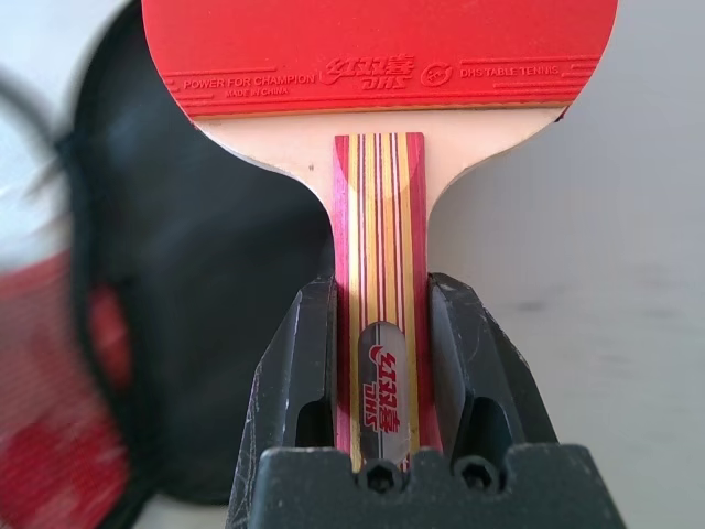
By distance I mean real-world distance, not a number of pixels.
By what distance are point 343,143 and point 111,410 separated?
16.0cm

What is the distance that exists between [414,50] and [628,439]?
0.512ft

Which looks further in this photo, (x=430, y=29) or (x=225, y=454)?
(x=225, y=454)

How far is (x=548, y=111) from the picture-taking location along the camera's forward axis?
115 mm

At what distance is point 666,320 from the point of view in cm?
16.8

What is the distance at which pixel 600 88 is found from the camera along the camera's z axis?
0.666 feet

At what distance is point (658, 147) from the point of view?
0.621 ft

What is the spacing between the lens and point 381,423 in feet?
0.34

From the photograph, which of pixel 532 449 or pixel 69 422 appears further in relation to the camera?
pixel 69 422

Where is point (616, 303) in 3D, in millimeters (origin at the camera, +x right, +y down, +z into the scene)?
(109, 16, 174)

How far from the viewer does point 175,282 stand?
0.21 m

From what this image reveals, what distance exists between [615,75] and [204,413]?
0.24 m

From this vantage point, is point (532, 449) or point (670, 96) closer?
point (532, 449)

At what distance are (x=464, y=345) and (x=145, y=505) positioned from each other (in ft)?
0.55

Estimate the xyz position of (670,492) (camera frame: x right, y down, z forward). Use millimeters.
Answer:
(114, 81, 152)

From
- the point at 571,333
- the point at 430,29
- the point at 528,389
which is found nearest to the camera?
the point at 528,389

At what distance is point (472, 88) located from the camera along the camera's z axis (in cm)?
11.5

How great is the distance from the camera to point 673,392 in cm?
16.1

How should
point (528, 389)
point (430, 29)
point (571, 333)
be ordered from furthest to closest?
point (571, 333), point (430, 29), point (528, 389)

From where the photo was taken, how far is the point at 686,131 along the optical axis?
189 millimetres

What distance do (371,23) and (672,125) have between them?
6.16 inches

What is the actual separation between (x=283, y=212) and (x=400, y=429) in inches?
4.98

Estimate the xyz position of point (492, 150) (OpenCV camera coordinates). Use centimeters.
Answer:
(3.9, -3.0, 11.5)
